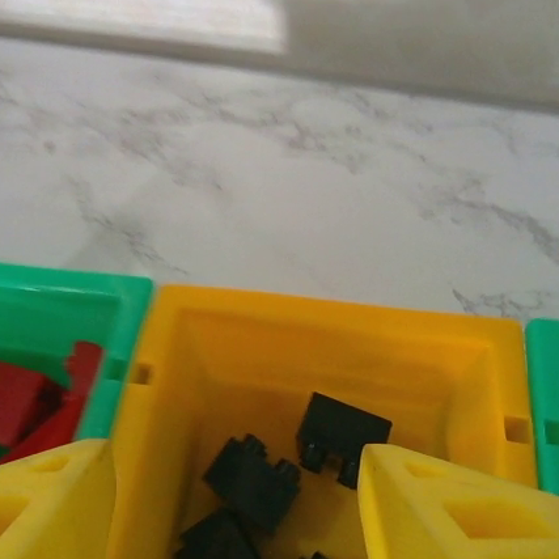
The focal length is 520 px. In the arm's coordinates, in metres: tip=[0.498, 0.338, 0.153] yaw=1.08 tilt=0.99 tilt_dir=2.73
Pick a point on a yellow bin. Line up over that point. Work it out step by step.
Yellow bin: pixel (339, 344)
Spot straight below the gripper: (272, 526)
Gap right in the picture ~ 0.028 m
Gap up in the picture ~ 0.054 m
Picture right, in the arm's axes = (cos(yaw), sin(yaw)) = (cos(1.08), sin(1.08)) = (0.471, 0.882)
Picture up, in the arm's axes = (-sin(yaw), cos(yaw)) = (-0.882, 0.471)
Move = gap right * picture right + gap up * picture up = 0.028 * (0.471, 0.882) + 0.054 * (-0.882, 0.471) = (-0.034, 0.050) m
Goal = tip + move = (0.498, 0.338) + (-0.034, 0.050) = (0.464, 0.388) m
Length of the move = sqrt((-0.034)**2 + 0.050**2) = 0.060 m
Already lined up (within 0.02 m)? 0.060 >= 0.02, so no
